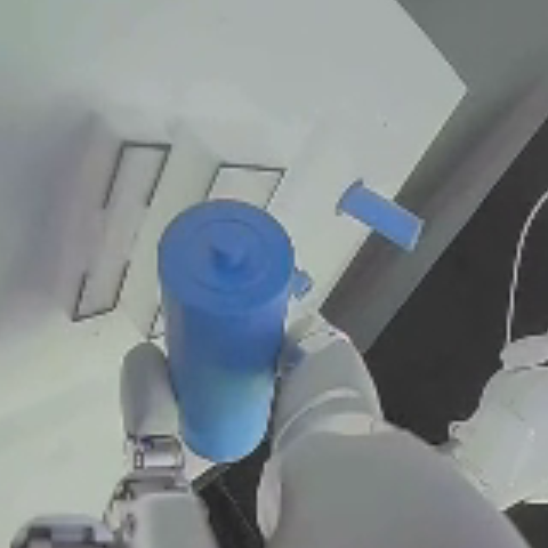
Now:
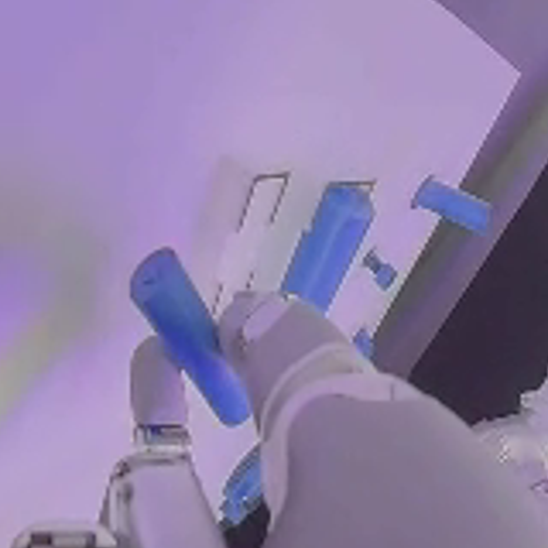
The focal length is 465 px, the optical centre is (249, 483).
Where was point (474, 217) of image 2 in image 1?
[406, 234]
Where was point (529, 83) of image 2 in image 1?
[478, 103]
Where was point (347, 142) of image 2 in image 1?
[257, 122]
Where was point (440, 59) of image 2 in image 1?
[376, 48]
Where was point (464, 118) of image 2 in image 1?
[401, 122]
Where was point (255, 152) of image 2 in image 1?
[133, 114]
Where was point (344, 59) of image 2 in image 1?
[253, 21]
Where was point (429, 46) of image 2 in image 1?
[364, 28]
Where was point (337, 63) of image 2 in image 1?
[244, 23]
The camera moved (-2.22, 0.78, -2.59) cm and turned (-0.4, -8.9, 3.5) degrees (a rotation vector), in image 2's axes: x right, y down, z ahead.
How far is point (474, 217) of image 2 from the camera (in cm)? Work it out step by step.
Match in image 1: (406, 234)
Lens distortion: too large to triangulate
Depth ≈ 23.8 cm
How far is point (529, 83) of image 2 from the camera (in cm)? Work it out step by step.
Match in image 1: (478, 103)
Lens distortion: too large to triangulate
Depth ≈ 29.1 cm
